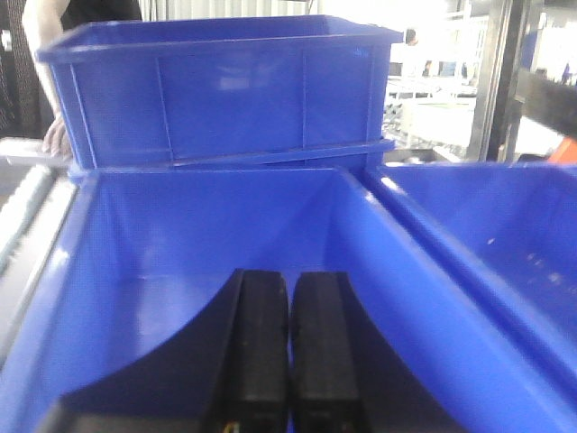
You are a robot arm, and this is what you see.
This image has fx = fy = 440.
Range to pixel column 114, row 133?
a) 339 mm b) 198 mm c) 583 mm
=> c) 583 mm
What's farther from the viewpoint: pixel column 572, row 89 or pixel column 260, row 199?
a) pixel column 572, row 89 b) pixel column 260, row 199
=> a) pixel column 572, row 89
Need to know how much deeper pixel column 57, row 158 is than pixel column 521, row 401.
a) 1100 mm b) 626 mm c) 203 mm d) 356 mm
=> b) 626 mm
